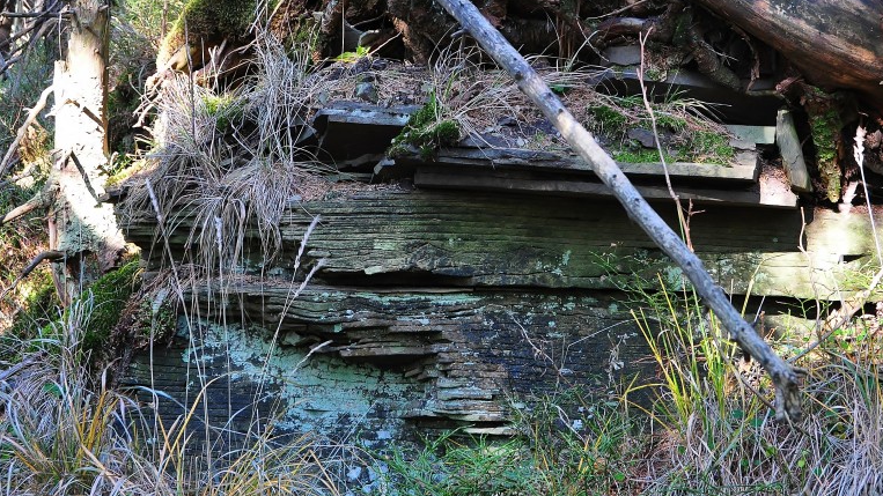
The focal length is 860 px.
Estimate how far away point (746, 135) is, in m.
4.223
